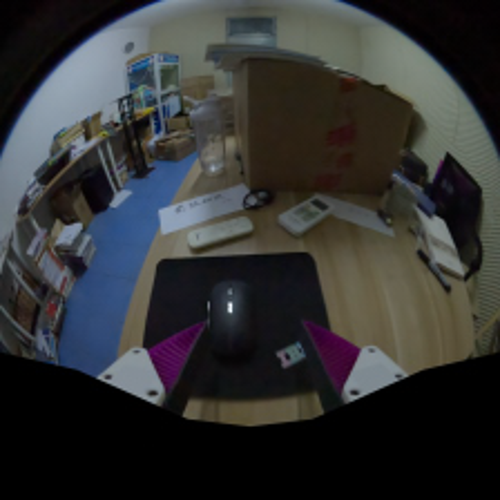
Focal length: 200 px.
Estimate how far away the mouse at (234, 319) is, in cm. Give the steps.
True size ≈ 5.3 cm
Opposite edges: (208, 319), (253, 319)
Size in pixels = 253 − 208 = 45 px
Distance from the camera = focal length × true size / size in pixels = 200 × 5.3 / 45 = 23.6 cm
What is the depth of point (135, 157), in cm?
188.2
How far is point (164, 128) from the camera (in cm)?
231.1
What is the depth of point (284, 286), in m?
0.277
